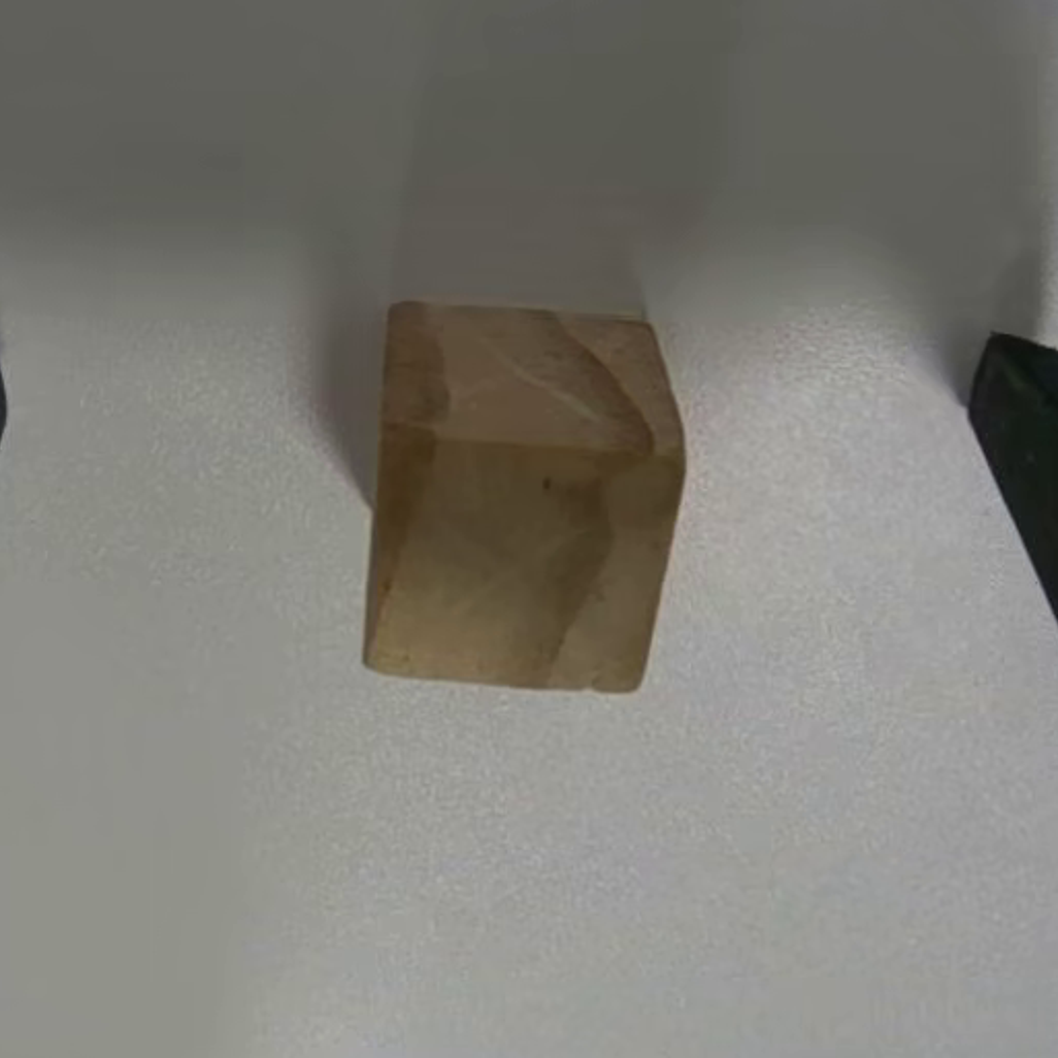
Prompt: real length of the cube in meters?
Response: 0.036

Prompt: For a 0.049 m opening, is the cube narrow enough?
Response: Yes

